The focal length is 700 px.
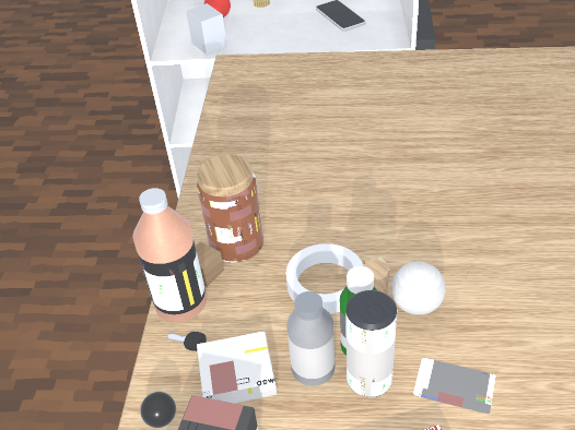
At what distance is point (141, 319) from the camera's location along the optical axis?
6.854ft

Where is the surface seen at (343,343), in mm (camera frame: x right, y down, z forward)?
(67, 153, 825)

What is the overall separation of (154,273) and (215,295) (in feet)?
0.380

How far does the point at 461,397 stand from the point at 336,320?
0.181m

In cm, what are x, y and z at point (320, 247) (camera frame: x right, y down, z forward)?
(4.5, 4.4, 94.0)

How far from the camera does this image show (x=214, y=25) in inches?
65.54

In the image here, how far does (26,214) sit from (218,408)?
1958 mm

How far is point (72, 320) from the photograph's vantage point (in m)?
2.104

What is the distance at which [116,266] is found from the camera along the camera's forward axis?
2255 mm

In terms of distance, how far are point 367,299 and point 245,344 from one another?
18.0cm

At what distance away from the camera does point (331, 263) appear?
949 mm

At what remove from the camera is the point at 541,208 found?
99.9 centimetres

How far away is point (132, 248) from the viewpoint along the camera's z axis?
231.2 centimetres

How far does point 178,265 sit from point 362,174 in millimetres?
374

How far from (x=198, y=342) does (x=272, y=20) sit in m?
1.150

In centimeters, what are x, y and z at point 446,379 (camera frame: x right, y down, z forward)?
(18.5, 19.1, 80.3)

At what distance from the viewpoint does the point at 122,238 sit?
234.9 centimetres

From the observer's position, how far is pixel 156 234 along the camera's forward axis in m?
0.800
